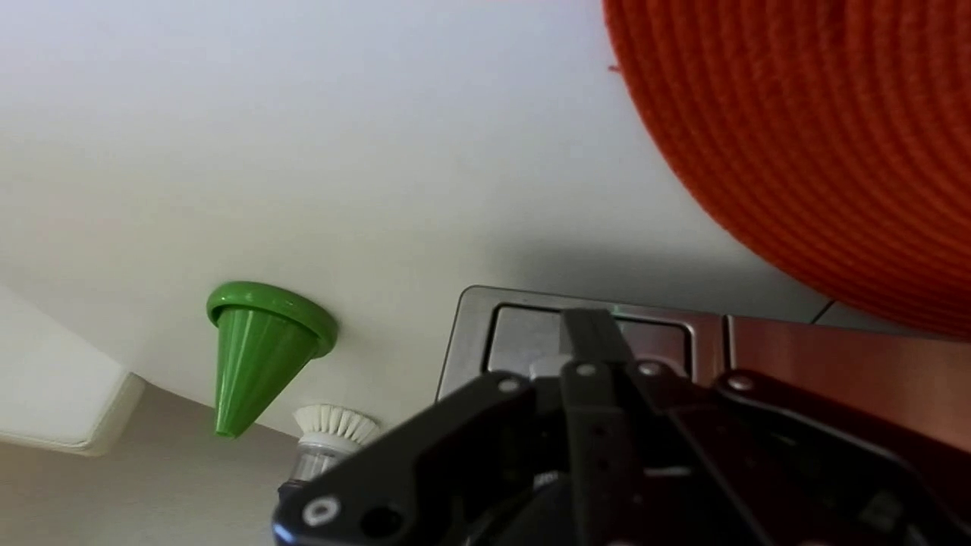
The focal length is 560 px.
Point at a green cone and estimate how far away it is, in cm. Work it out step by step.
Pixel: (278, 331)
Opposite edges: (218, 360), (326, 353)
Size in pixels = sqrt((326 - 218)^2 + (360 - 353)^2) = 108 px
Real size ≈ 5.6 cm
Depth = focal length * real size / size in pixels = 560 * 5.6 / 108 = 29.0 cm
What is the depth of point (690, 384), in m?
0.12
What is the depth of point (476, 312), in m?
0.19
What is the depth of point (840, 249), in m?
0.18
